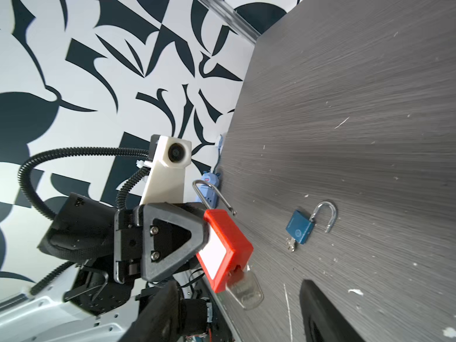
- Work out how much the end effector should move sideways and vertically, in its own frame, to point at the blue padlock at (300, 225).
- 93 mm right / 104 mm down.
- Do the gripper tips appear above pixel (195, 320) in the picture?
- Yes.
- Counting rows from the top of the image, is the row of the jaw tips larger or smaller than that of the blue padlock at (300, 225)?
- Larger.
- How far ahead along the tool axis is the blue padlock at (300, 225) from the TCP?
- 171 mm.
